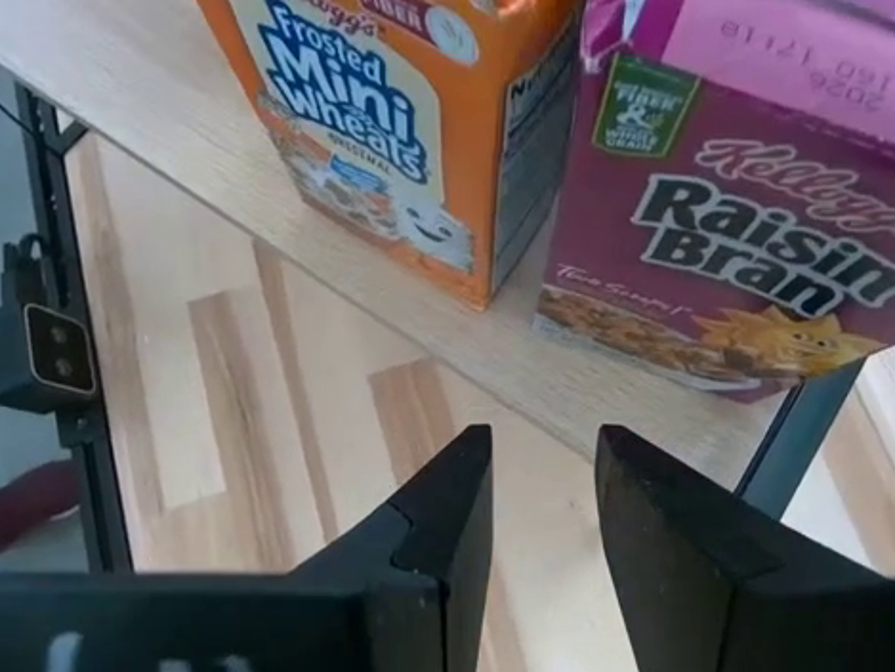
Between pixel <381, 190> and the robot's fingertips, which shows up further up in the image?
pixel <381, 190>
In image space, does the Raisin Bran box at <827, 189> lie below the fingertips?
no
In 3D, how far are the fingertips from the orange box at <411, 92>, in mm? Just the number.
68
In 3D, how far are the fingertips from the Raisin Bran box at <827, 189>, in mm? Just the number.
59
